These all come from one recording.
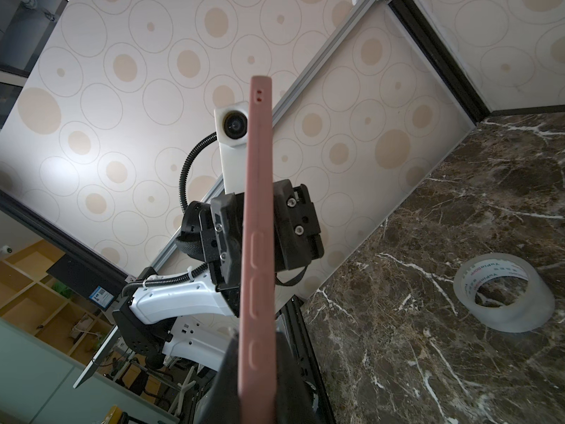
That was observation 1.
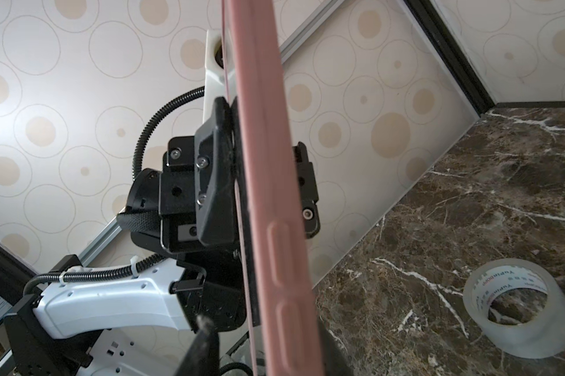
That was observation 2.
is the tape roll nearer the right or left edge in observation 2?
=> right
